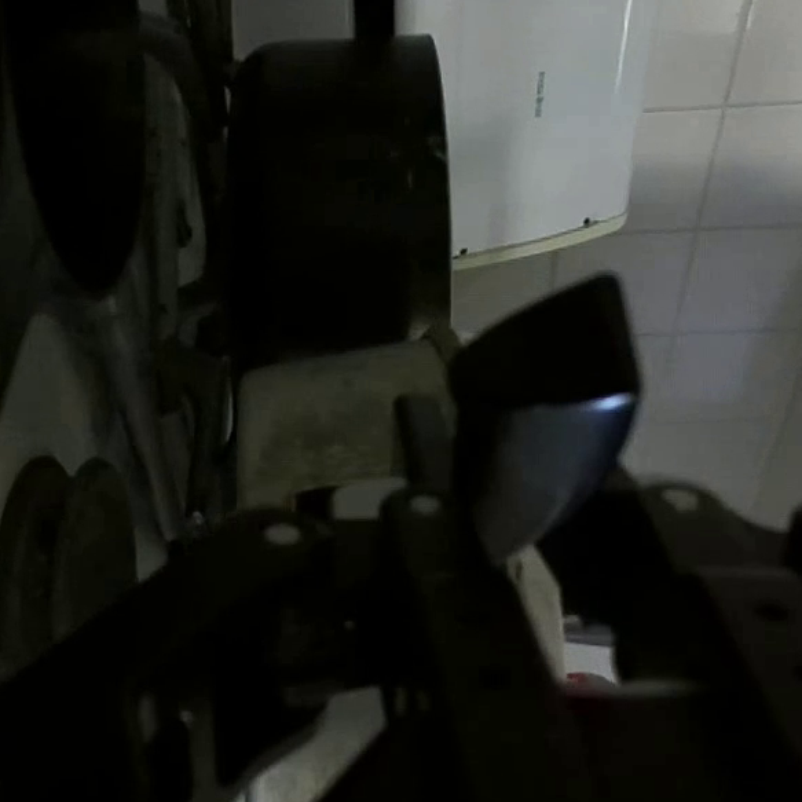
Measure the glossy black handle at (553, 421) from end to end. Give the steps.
Real size ≈ 2.2 cm
Endpoints: (504, 321), (590, 495)
Size in pixels = √((590 - 504)² + (495 - 321)²) = 194 px
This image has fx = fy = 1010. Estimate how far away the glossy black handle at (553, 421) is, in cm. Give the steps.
Depth = focal length · real size / size in pixels = 1010 · 2.2 / 194 = 11.5 cm
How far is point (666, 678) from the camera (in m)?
0.103
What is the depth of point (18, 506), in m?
0.233
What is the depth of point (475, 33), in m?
0.569
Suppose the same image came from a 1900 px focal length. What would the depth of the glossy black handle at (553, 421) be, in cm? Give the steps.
Depth = focal length · real size / size in pixels = 1900 · 2.2 / 194 = 21.5 cm
